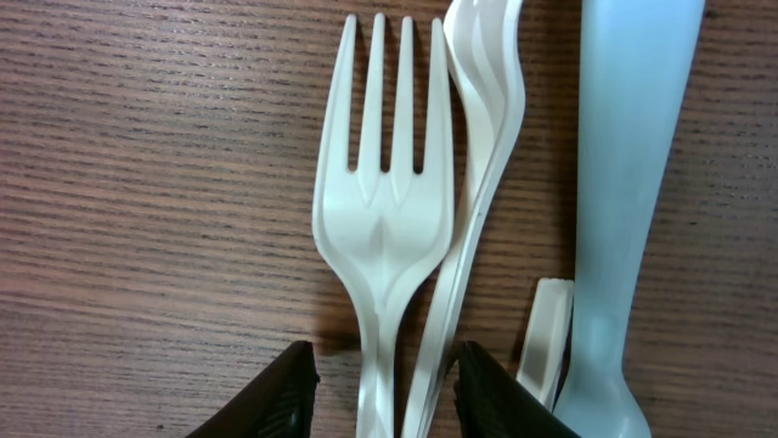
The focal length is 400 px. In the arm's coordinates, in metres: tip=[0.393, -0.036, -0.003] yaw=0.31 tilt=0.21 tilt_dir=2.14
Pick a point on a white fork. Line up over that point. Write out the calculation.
White fork: at (382, 212)
Going straight down, the gripper lands at: (385, 359)
Error right in the picture ≈ -0.001 m
Error up in the picture ≈ 0.038 m
Picture right, in the arm's axes = (cos(yaw), sin(yaw)) = (cos(0.31), sin(0.31)) = (0.952, 0.305)
Picture up, in the arm's axes = (-sin(yaw), cos(yaw)) = (-0.305, 0.952)
Move = error right · picture right + error up · picture up = -0.001 · (0.952, 0.305) + 0.038 · (-0.305, 0.952) = (-0.013, 0.036) m
New position = tip + move = (0.393, -0.036) + (-0.013, 0.036) = (0.380, 0.000) m
Length of the move = √((-0.013)² + 0.036²) = 0.038 m
Already lined up (within 0.02 m)? 0.038 ≥ 0.02, so no
